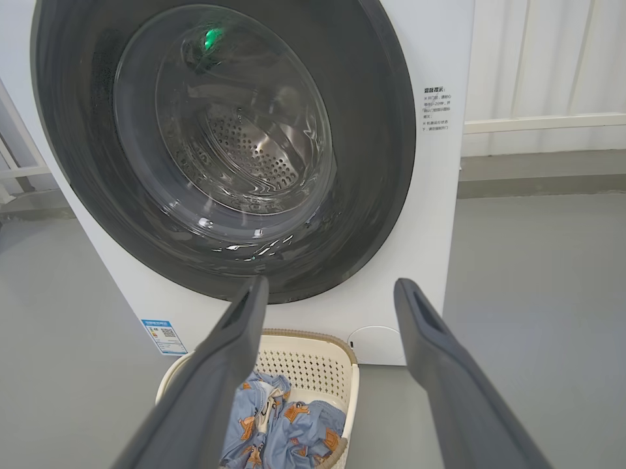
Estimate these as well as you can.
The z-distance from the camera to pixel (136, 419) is 59.1 centimetres.
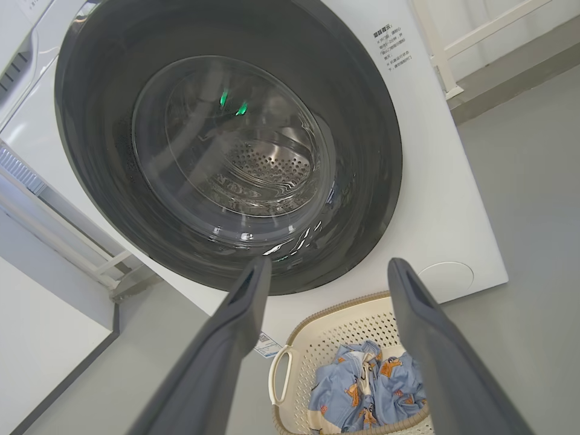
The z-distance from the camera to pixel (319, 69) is 32.2 centimetres.
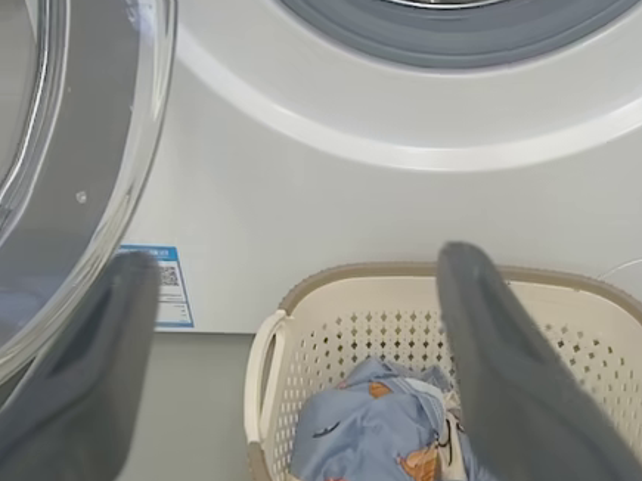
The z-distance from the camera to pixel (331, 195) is 56.3 centimetres.
